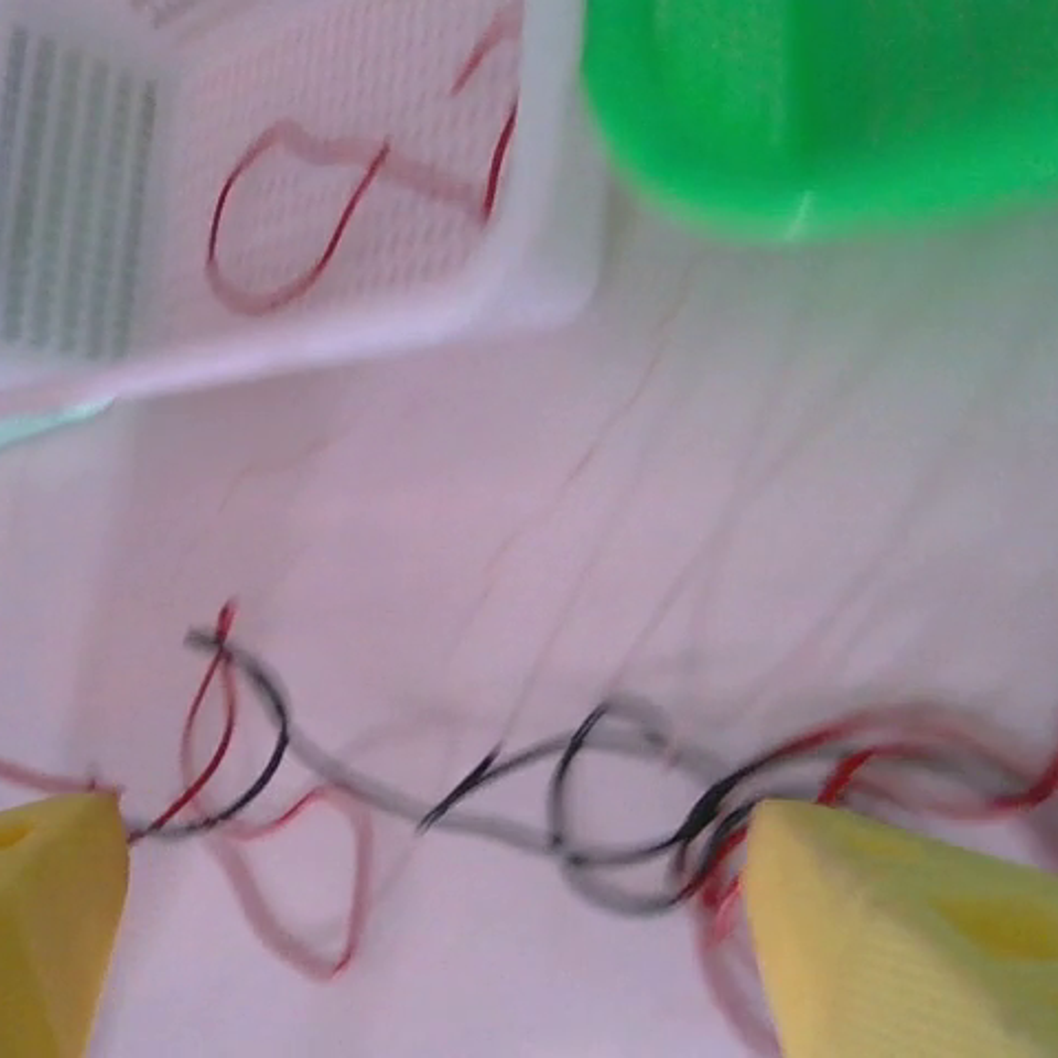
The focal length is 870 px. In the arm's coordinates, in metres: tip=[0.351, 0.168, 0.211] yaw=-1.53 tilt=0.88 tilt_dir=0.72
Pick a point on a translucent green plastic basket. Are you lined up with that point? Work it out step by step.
Translucent green plastic basket: pixel (774, 120)
Going straight down, the gripper lands at: (846, 745)
Gap right in the image: about -0.001 m
Gap up in the image: about 0.183 m
Image right, in the arm's axes = (cos(yaw), sin(yaw)) = (cos(-1.53), sin(-1.53)) = (0.041, -0.999)
Image up, in the arm's axes = (-sin(yaw), cos(yaw)) = (0.999, 0.041)
Move = gap right * image right + gap up * image up = -0.001 * (0.041, -0.999) + 0.183 * (0.999, 0.041) = (0.183, 0.009) m
Target = tip + move = (0.351, 0.168) + (0.183, 0.009) = (0.534, 0.177) m
Length of the move = sqrt(0.183^2 + 0.009^2) = 0.183 m
Lined up (within 0.02 m)? 0.183 >= 0.02, so no
